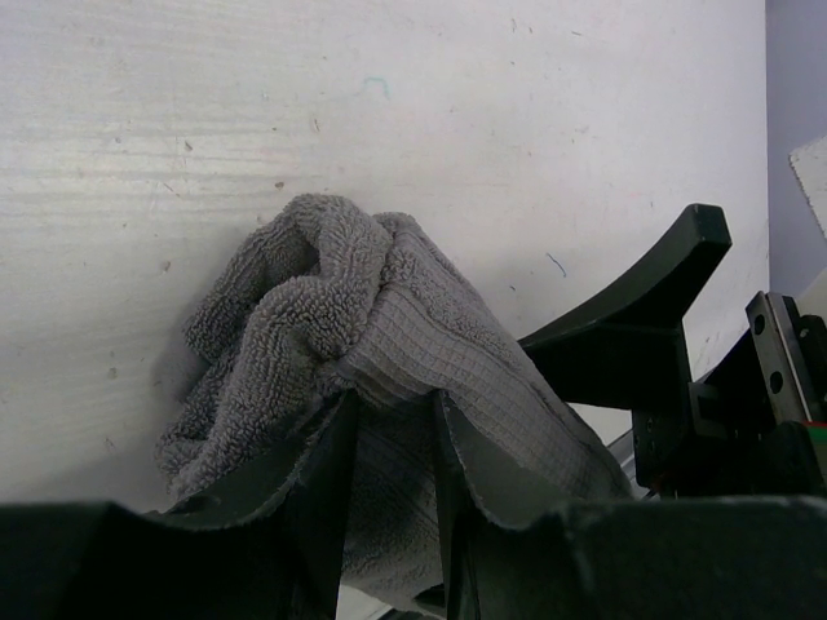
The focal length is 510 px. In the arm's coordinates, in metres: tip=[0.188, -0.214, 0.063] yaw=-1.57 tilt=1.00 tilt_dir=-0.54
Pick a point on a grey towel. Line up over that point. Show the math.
Grey towel: pixel (388, 310)
Spot straight below the gripper: (394, 397)
Error right in the picture ≈ -0.007 m
Error up in the picture ≈ 0.026 m
Picture right, in the arm's axes = (cos(yaw), sin(yaw)) = (cos(-1.57), sin(-1.57)) = (0.001, -1.000)
Picture up, in the arm's axes = (-sin(yaw), cos(yaw)) = (1.000, 0.001)
Move = error right × picture right + error up × picture up = -0.007 × (0.001, -1.000) + 0.026 × (1.000, 0.001) = (0.026, 0.007) m
Target = tip + move = (0.188, -0.214) + (0.026, 0.007) = (0.214, -0.207) m
Distance to move = √(0.026² + 0.007²) = 0.027 m
Lined up before the move (within 0.02 m)? 0.027 ≥ 0.02, so no
